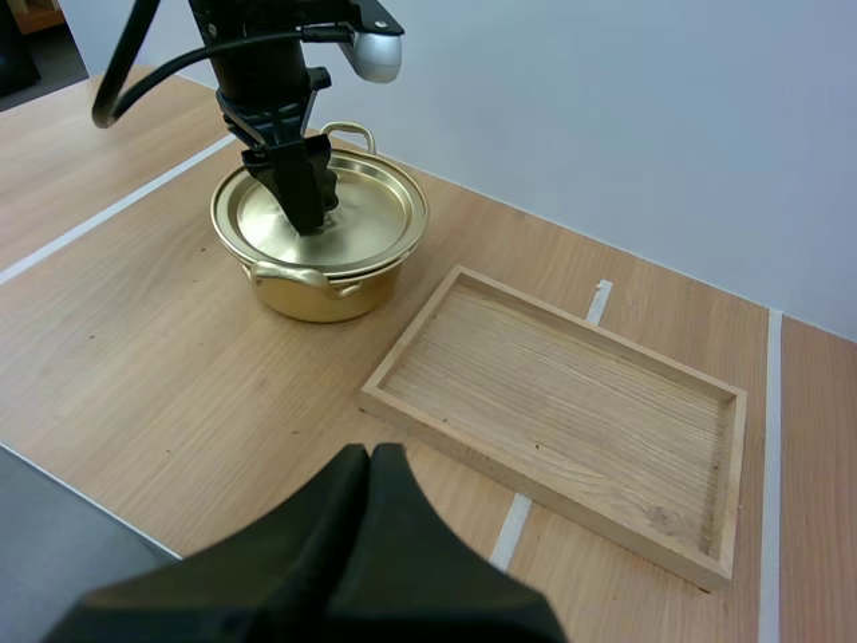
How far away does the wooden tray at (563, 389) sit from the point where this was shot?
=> 40.7cm
